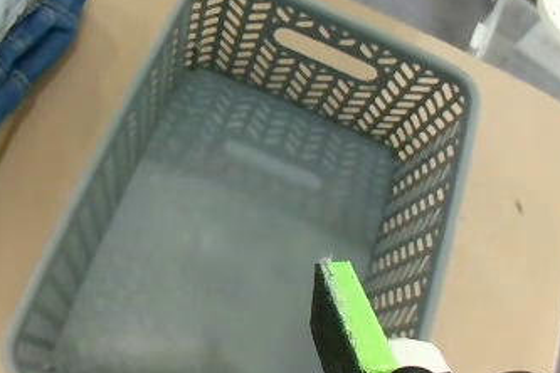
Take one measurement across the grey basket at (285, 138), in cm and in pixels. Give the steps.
Physical size ≈ 21.9 cm
Edge pixels: (93, 164), (433, 314)
Apparent size = √((433 − 93)² + (314 − 164)²) = 372 px
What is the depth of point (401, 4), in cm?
177.7
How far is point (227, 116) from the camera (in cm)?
50.3
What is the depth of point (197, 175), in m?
0.476
